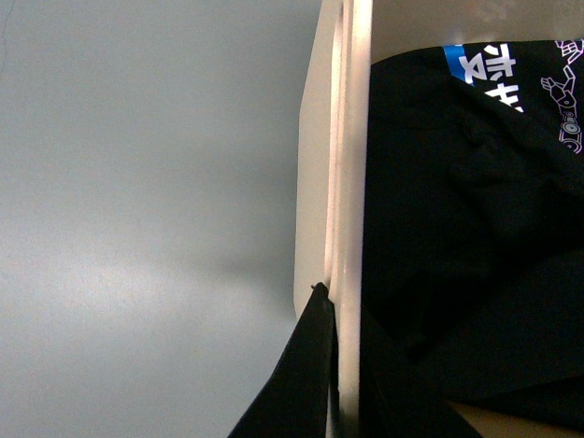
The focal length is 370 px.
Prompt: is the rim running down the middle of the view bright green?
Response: No, it's beige

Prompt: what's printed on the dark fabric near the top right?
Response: White characters, a blue patch and a white line drawing

Prompt: What's the depth to the spot at pixel (358, 388) in metres?
Response: 0.069

Prompt: Can you tell how far the hamper wall at (344, 183) is from the camera in metres?
Response: 0.072

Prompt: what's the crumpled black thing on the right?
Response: It's a piece of black fabric, possibly a T-shirt.

Prompt: depth from camera for the spot at pixel (30, 340)
Answer in metres.
Response: 0.271

